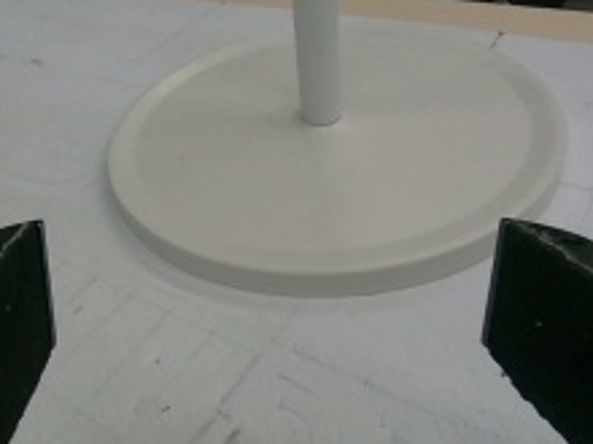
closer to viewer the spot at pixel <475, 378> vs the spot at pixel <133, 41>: the spot at pixel <475, 378>
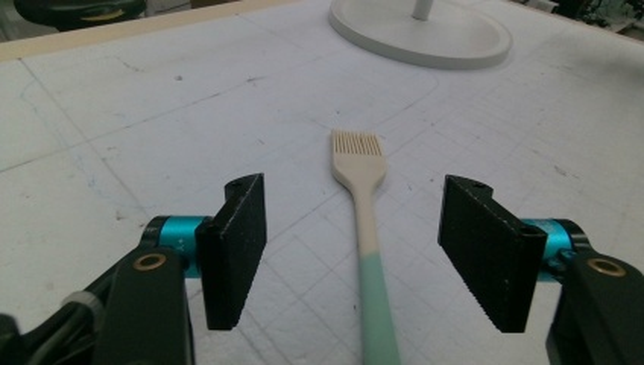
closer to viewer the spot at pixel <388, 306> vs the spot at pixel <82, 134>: the spot at pixel <388, 306>
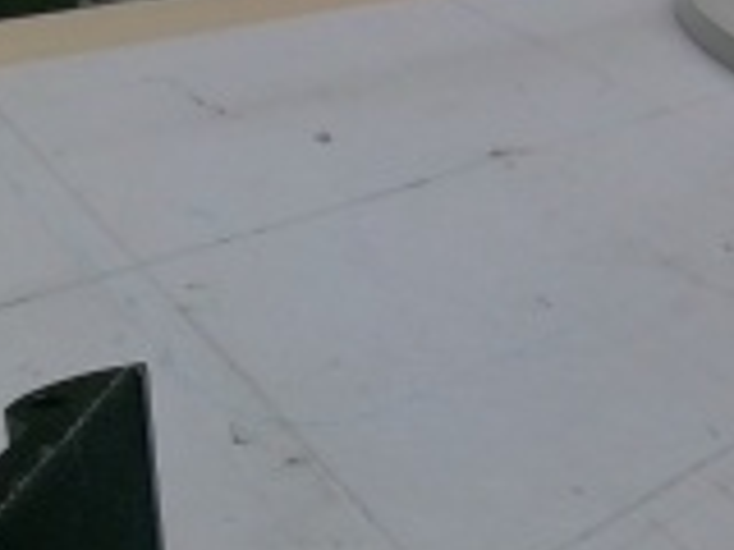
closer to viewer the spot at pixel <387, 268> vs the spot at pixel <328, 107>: the spot at pixel <387, 268>
